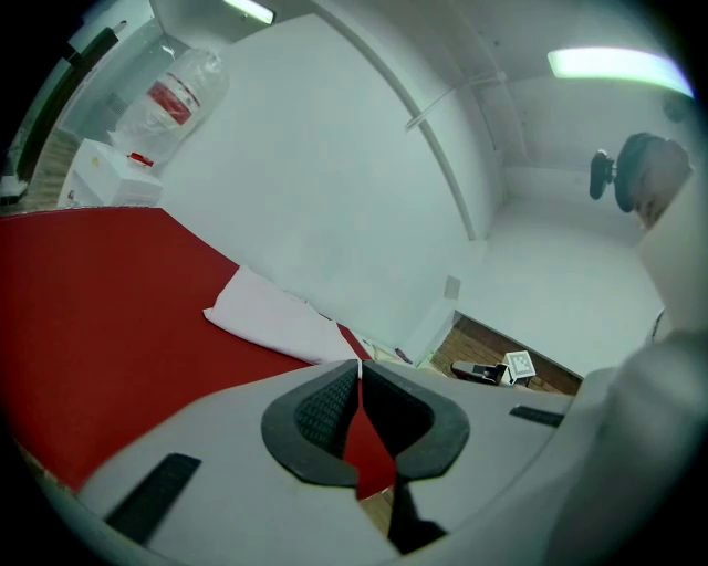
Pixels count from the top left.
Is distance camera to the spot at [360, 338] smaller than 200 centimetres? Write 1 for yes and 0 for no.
1
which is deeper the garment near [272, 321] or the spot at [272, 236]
The spot at [272, 236]
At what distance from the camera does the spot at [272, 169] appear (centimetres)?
About 59.0 centimetres
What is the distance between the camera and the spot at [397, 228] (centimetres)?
About 100.2 centimetres
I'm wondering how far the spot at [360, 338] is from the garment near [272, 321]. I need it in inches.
About 26.5 inches
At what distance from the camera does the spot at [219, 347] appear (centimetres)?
About 24.8 centimetres
